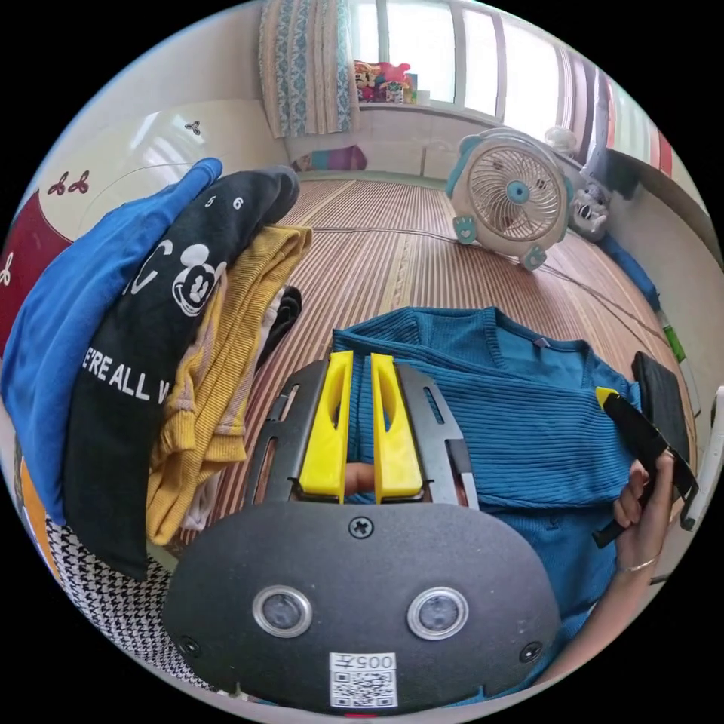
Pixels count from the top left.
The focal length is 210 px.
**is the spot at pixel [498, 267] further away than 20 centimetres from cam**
Yes

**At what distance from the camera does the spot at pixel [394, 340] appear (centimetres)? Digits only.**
29.5

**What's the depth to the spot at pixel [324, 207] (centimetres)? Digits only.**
65.5

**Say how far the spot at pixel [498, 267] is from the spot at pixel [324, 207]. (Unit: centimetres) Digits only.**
63.4

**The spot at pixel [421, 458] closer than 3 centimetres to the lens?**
No

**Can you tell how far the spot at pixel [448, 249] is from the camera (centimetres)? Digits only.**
45.9

